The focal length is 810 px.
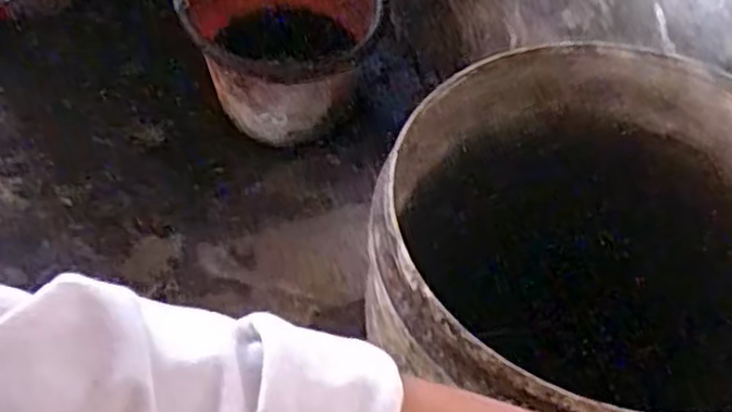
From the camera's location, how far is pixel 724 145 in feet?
1.948

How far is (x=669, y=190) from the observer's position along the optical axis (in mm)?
624

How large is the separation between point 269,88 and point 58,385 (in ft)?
2.483

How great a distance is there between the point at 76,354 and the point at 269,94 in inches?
29.74

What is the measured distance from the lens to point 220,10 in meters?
1.185

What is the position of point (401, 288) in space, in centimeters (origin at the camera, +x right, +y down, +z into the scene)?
(2.1, 4.8, 46.8)

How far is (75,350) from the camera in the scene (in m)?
0.241

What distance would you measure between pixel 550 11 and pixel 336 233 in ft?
1.498

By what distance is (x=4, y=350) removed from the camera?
22.9 cm

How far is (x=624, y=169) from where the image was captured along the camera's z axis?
0.626 metres

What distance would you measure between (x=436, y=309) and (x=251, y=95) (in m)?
0.605

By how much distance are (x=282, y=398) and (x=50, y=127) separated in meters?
1.160

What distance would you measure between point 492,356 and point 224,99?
0.726m

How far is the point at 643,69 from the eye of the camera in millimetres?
586

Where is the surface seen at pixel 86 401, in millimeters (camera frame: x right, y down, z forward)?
(-82, 58, 240)

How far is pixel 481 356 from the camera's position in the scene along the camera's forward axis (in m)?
0.419

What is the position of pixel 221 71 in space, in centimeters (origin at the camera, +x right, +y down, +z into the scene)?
(-18.0, -16.8, 101.9)

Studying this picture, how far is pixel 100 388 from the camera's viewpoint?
24.2 centimetres
